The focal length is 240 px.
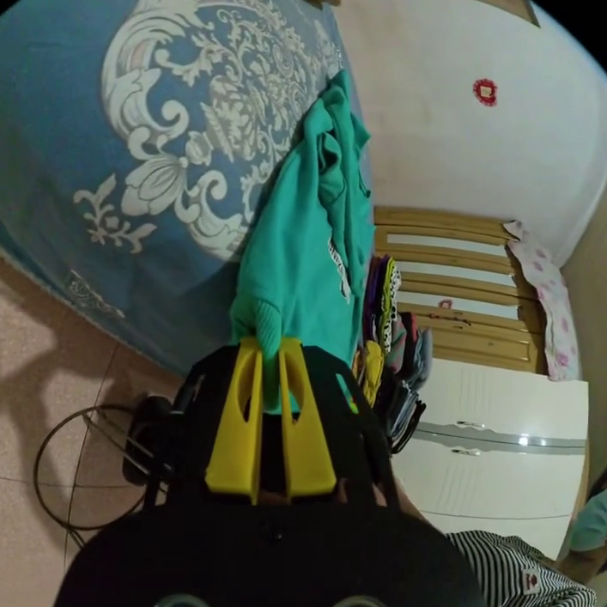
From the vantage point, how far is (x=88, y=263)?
0.536 ft

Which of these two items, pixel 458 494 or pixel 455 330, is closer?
pixel 458 494

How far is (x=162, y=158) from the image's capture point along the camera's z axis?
0.398ft

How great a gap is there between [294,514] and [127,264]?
21.1 centimetres

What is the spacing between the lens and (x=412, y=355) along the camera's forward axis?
1696mm

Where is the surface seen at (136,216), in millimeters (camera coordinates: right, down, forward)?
(-106, -63, 132)

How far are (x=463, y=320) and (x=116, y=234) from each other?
2.752m

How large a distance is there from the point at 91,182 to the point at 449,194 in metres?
3.669

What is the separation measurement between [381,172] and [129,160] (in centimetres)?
342.9

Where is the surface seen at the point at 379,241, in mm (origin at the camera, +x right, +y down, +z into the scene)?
(979, -805, 3017)

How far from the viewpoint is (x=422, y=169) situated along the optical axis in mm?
2644

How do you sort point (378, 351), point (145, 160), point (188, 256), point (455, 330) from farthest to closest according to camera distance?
point (455, 330)
point (378, 351)
point (188, 256)
point (145, 160)

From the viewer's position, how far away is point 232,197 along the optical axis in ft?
0.590

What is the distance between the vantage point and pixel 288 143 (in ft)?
0.952

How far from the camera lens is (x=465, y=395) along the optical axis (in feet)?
5.829

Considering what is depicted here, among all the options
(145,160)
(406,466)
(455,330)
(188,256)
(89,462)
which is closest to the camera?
(145,160)

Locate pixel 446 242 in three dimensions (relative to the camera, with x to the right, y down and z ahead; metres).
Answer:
(1.798, -0.819, 2.774)

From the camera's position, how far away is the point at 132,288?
0.200 meters

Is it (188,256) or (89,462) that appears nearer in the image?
(188,256)

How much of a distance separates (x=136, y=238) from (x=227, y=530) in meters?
0.181

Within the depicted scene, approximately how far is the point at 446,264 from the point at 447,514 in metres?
2.554

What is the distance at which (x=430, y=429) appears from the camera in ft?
5.577

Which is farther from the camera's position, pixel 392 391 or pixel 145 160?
pixel 392 391
